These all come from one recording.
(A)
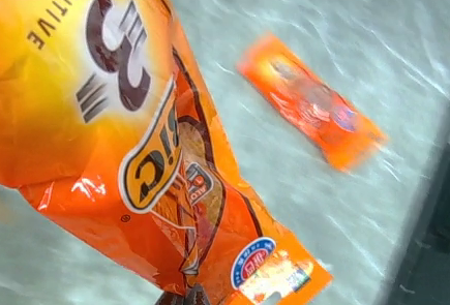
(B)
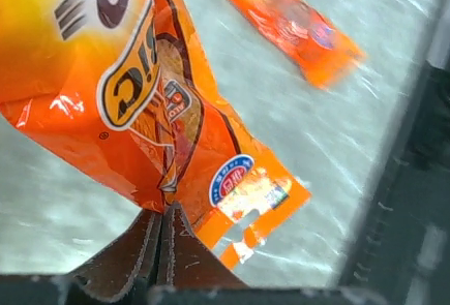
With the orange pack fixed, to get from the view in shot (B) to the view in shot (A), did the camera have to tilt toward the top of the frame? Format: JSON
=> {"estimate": "yes"}
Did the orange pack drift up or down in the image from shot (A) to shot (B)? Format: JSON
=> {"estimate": "up"}
